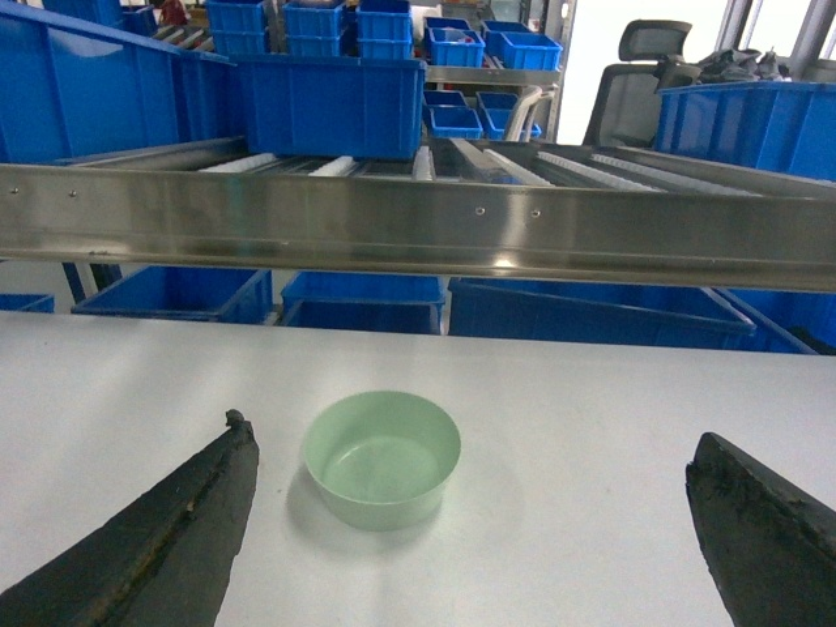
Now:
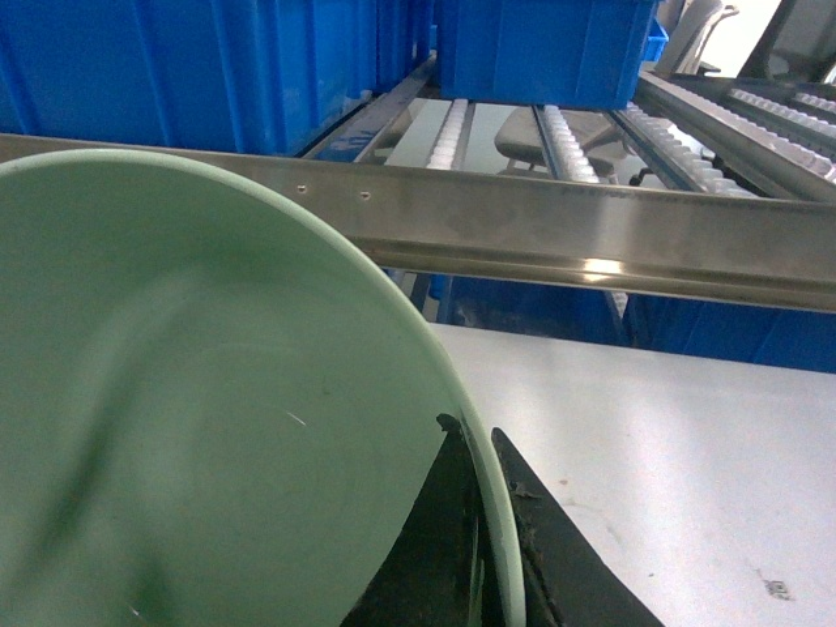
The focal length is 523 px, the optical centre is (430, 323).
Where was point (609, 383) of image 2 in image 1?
[317, 354]
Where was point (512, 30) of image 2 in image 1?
[301, 93]
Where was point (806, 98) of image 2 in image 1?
[596, 157]
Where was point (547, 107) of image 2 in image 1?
[342, 157]
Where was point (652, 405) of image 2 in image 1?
[347, 367]
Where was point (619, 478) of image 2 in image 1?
[285, 418]
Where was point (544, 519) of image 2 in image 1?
on the gripper
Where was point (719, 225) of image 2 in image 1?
[371, 202]
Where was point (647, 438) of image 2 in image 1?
[329, 390]
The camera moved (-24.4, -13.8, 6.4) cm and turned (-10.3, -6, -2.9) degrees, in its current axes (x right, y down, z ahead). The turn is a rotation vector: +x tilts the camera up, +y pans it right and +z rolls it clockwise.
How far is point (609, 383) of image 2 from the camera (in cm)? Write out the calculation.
In image 1: (317, 354)
Lens distortion: small
Corrected for the turn = (317, 354) rotated by (10.3, 6, 2.9) degrees = (374, 256)
Shift in x = 374 - 609 = -235 px
Pixels from centre = 374 - 430 = -56 px
Depth = (focal length × move right - pixels from centre × move ahead) / shift = (523 × (-24.4) - (-56) × 6.4) / (-235) = (-12761.2 - (-358.4)) / (-235) = -12402.8 / (-235) = 52.8 cm
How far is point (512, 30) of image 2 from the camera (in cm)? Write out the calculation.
In image 1: (301, 93)
Lens distortion: small
Corrected for the turn = (301, 93) rotated by (10.3, 6, 2.9) degrees = (363, -30)
Shift in x = 363 - 512 = -149 px
Pixels from centre = 363 - 430 = -67 px
Depth = (focal length × move right - pixels from centre × move ahead) / shift = (523 × (-24.4) - (-67) × 6.4) / (-149) = (-12761.2 - (-428.8)) / (-149) = -12332.4 / (-149) = 82.8 cm
